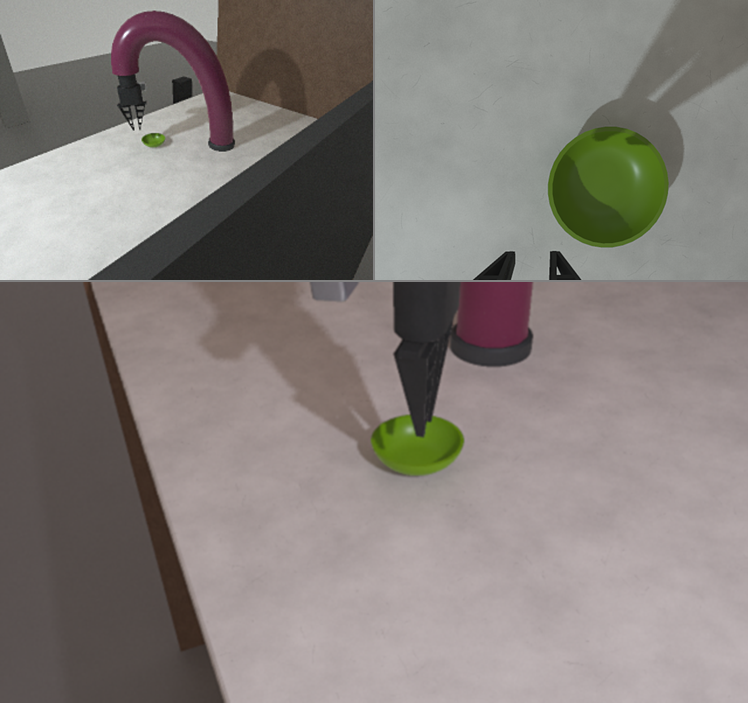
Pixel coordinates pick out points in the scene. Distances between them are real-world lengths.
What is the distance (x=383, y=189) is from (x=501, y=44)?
0.134 metres

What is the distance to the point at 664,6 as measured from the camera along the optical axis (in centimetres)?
18.1

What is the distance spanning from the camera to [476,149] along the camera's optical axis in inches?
6.99

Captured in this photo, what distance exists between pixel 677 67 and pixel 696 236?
0.440ft

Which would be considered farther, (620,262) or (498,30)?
(620,262)

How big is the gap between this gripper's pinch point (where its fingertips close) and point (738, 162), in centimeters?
17.9

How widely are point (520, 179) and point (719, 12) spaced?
195mm

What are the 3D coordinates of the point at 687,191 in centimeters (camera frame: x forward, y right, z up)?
(19.3, 9.9, -4.1)

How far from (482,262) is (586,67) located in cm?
16.5

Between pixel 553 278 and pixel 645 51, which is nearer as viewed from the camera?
pixel 553 278

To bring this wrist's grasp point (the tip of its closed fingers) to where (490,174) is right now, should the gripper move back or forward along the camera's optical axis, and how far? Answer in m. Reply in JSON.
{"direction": "forward", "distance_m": 0.066}

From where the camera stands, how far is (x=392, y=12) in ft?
0.546

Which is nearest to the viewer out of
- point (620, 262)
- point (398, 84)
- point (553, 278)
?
point (553, 278)

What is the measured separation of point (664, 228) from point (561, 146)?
105 millimetres

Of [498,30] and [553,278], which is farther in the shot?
[498,30]

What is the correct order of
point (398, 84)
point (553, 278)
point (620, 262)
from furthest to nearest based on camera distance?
point (620, 262)
point (398, 84)
point (553, 278)

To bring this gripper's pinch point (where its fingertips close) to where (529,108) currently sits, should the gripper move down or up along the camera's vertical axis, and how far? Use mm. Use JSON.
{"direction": "up", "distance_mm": 77}

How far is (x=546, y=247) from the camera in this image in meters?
0.187

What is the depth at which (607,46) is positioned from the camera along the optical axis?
0.590ft

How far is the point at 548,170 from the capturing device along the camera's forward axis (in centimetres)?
18.3

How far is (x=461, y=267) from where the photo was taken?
18.3 cm

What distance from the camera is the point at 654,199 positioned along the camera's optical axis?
0.565 feet

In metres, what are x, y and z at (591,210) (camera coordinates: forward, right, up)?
(0.183, 0.022, -0.053)

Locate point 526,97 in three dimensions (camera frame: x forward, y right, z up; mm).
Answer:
(178, -26, 31)

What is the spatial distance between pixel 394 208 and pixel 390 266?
0.043m

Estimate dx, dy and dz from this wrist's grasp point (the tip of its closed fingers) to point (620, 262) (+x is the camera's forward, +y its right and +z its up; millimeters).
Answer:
(80, 60, -42)

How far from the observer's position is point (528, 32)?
0.573 feet
